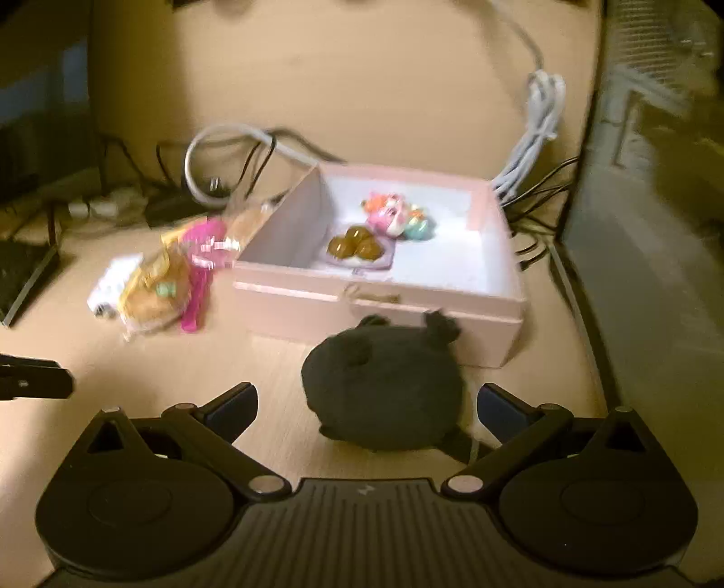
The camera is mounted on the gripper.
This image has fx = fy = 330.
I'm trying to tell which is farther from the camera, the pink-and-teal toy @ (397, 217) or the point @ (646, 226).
pink-and-teal toy
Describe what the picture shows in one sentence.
A black gripper faces a dark round plush toy on a light tabletop, with an open pink box holding small colorful items behind it, wrapped items to the left and cables along the wall.
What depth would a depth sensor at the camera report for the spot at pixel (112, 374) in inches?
8.9
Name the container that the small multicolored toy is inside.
The open pink box
